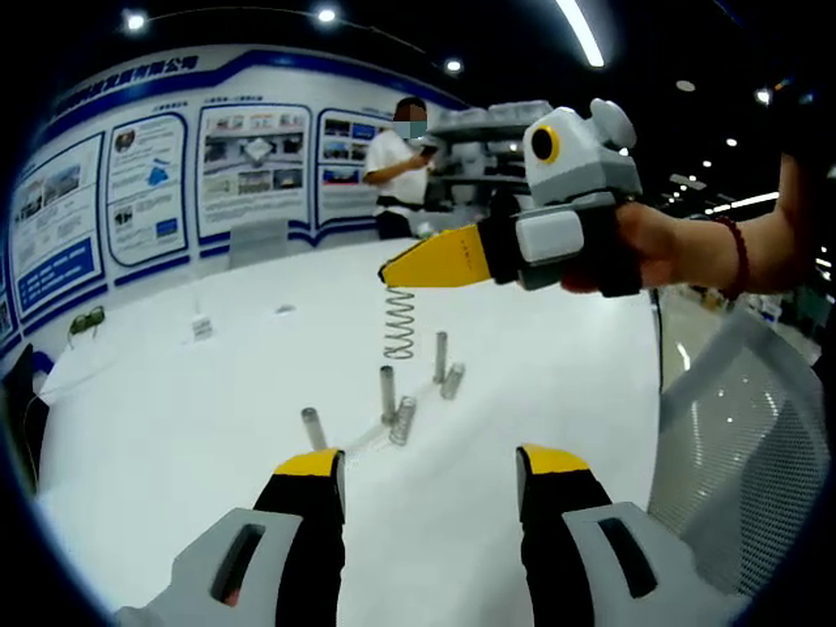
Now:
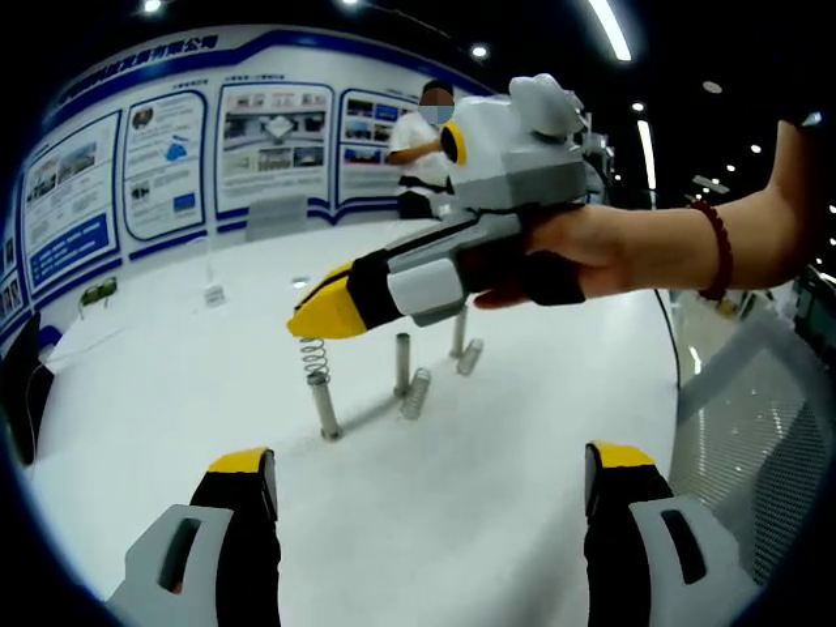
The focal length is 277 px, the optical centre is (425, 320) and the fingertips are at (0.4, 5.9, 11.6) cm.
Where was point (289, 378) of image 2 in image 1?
[280, 411]
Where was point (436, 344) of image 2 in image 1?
[419, 372]
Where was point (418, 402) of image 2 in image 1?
[405, 428]
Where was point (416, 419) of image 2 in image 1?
[404, 445]
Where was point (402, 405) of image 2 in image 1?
[390, 432]
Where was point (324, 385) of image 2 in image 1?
[315, 418]
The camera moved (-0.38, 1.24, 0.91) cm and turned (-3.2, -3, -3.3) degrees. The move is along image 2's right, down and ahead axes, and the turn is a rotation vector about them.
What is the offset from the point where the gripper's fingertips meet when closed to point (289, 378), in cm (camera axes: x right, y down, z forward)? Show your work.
In image 1: (280, 411)
Lens distortion: too large to triangulate
Depth ~ 24.5 cm
Right of the camera ~ -13.3 cm
Down from the camera ~ 5.7 cm
Offset = (right, down, depth) - fingertips = (-13.3, 5.7, 24.5) - (0.4, 5.9, 11.6) = (-13.7, -0.2, 12.9) cm
Between the fingers? no
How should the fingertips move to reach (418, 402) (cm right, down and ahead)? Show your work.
In image 1: (405, 428)
Lens distortion: small
Without the rotation = (405, 428) rotated by (3.2, 3, 3.3) degrees = (414, 409)
Shift in y = 409 - 402 = 7 px, too small to triangulate
Depth ~ 22.5 cm
Right of the camera ~ -0.6 cm
Down from the camera ~ 6.9 cm
Offset = (right, down, depth) - fingertips = (-0.6, 6.9, 22.5) - (0.4, 5.9, 11.6) = (-1.0, 1.0, 10.9) cm
Between the fingers? no
